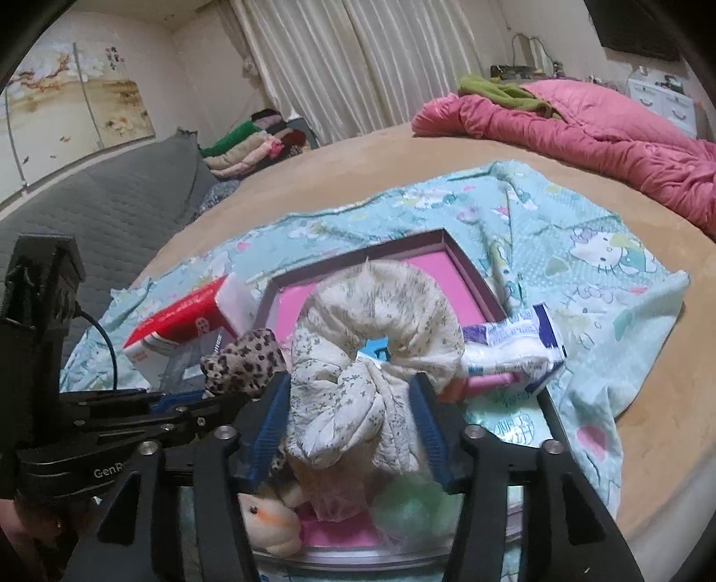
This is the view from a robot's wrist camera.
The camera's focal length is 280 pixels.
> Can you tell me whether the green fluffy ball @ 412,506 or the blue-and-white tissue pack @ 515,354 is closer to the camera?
green fluffy ball
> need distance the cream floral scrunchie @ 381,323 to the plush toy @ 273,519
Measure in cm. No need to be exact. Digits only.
13
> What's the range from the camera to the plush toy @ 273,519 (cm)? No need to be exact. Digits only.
12
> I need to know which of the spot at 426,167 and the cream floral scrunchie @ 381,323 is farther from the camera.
spot at 426,167
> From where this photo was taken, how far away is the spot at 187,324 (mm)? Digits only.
242
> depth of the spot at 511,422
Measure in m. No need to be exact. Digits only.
0.13
